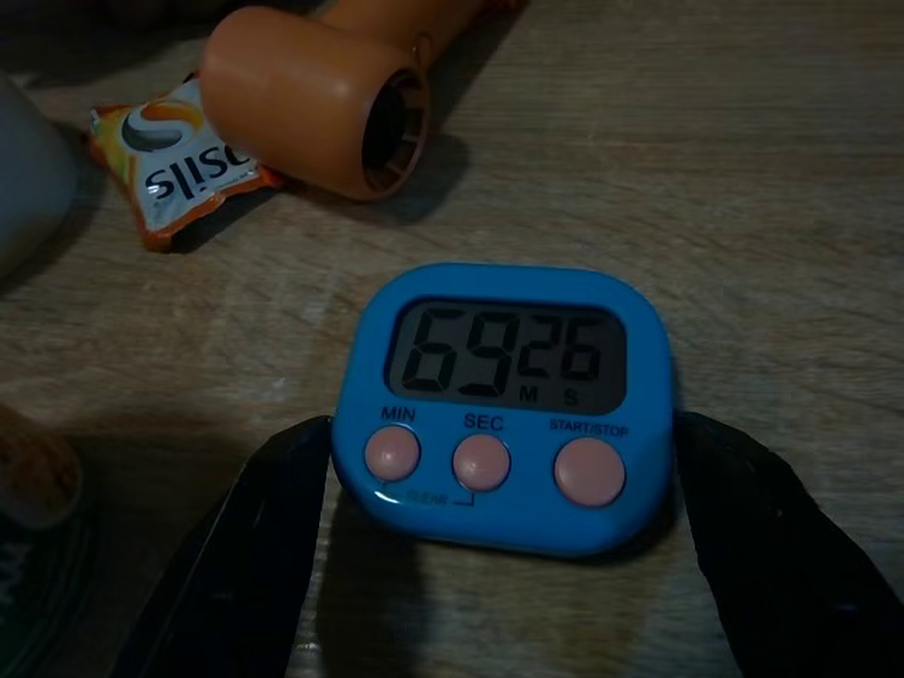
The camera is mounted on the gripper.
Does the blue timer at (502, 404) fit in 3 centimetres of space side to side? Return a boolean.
false
